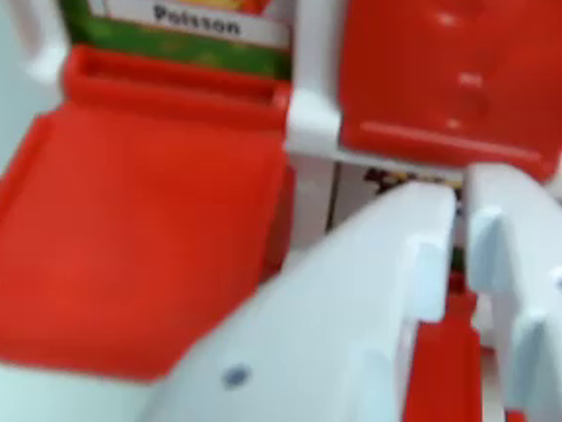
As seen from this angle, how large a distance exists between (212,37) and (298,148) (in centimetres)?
1.6

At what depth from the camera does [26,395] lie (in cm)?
14.1

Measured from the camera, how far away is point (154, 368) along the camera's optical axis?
0.209ft

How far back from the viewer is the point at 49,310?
0.218 feet

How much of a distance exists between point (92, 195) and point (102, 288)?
0.01 meters

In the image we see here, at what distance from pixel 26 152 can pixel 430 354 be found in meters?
0.06

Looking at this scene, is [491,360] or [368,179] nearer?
[368,179]

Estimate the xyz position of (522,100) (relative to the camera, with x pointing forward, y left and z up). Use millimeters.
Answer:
(65, -24, 11)

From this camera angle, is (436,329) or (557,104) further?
(436,329)

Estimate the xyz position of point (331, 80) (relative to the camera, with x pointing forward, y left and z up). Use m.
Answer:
(0.073, -0.005, 0.014)

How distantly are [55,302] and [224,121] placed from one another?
0.081 ft

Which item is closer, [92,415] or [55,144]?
[55,144]

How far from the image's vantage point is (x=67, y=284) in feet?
0.22

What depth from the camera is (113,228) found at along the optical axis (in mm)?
71

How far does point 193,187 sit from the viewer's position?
73 mm

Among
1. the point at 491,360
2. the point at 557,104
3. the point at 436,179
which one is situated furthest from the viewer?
the point at 491,360

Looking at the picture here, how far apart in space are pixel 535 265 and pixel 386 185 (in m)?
0.04

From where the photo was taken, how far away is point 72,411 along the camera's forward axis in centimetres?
14.1

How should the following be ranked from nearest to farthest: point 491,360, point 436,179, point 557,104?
point 557,104, point 436,179, point 491,360

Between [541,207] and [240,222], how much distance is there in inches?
1.20

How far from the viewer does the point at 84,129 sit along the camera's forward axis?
77 millimetres

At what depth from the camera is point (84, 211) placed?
0.07 meters

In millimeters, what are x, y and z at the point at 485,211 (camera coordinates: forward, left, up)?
(65, -20, 0)
